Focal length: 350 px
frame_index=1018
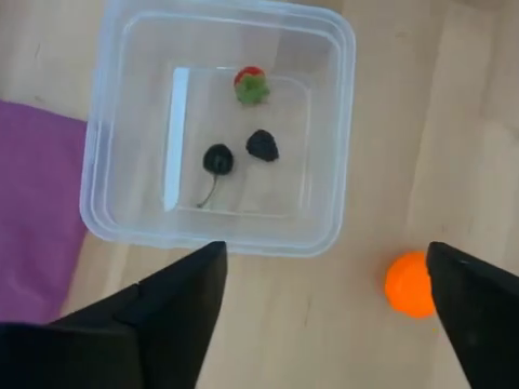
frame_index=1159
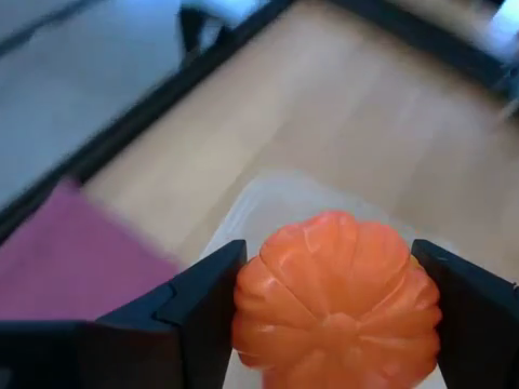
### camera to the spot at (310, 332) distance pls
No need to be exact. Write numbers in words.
Seventy-six millimetres.

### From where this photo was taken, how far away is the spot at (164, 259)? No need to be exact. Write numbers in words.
Two hundred seventy-five millimetres.

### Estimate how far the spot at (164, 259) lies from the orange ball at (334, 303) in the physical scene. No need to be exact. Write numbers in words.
Two hundred nineteen millimetres.

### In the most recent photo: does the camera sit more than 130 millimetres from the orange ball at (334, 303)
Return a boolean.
False

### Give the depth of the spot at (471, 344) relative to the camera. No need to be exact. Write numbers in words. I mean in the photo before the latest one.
Eighty millimetres.

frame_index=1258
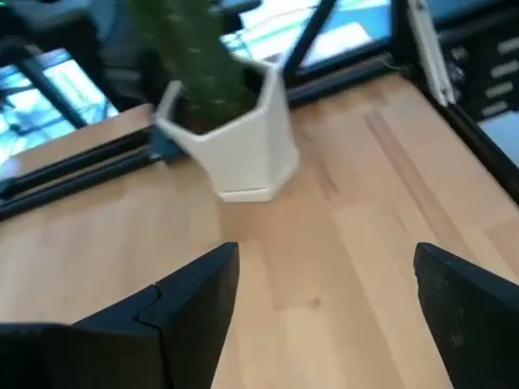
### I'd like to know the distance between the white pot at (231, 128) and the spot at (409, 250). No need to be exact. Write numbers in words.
Two hundred twenty-eight millimetres.

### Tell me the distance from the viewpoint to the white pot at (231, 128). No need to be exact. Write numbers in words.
Three hundred seventy millimetres.

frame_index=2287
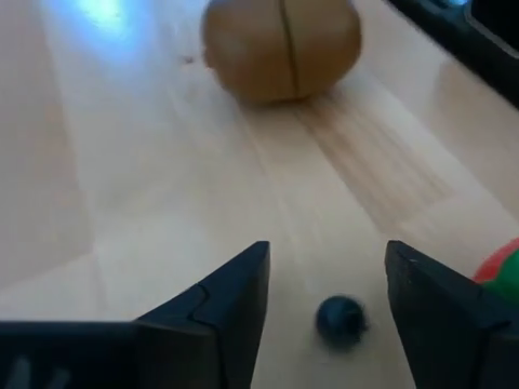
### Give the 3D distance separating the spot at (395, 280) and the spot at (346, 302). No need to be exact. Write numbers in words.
Seventeen millimetres.

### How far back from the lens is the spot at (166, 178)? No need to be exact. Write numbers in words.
One hundred forty-nine millimetres.

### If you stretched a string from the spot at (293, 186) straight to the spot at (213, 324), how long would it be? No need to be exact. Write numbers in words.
Eighty-five millimetres.

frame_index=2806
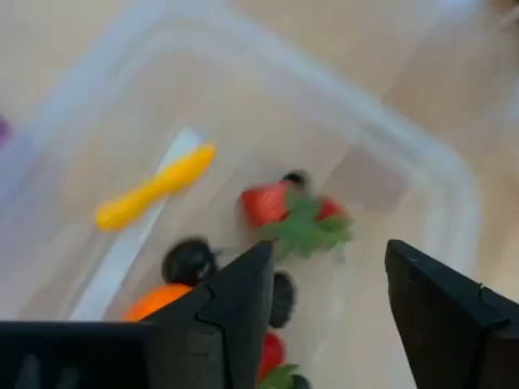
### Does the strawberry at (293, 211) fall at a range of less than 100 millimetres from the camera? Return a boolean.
False

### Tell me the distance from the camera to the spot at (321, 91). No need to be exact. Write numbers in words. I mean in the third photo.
Five hundred forty-four millimetres.

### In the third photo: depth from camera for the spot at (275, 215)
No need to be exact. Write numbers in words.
Four hundred forty-eight millimetres.

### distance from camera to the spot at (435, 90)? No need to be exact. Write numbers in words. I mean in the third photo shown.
Four hundred fifty-nine millimetres.

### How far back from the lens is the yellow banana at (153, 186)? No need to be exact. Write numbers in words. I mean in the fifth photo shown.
One hundred seventy-eight millimetres.

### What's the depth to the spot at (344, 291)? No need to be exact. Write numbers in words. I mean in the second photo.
Seventy-six millimetres.

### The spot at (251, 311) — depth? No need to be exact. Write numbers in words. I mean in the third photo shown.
Three hundred eighty-three millimetres.

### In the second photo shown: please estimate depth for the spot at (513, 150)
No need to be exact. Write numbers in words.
Three hundred seventy-three millimetres.

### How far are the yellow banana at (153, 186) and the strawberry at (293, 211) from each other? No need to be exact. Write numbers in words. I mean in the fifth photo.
Seventy millimetres.

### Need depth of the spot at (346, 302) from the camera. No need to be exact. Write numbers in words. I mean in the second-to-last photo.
One hundred five millimetres.

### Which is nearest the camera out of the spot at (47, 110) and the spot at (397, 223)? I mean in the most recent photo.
The spot at (47, 110).

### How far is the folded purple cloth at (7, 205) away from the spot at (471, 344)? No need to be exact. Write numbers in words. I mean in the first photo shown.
Three hundred twenty-seven millimetres.

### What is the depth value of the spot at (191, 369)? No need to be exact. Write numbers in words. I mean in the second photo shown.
Sixty-seven millimetres.

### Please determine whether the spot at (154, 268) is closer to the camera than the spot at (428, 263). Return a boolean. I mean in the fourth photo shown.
False

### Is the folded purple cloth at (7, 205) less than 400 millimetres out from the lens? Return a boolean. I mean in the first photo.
True

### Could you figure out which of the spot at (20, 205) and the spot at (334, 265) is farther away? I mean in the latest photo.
The spot at (334, 265).

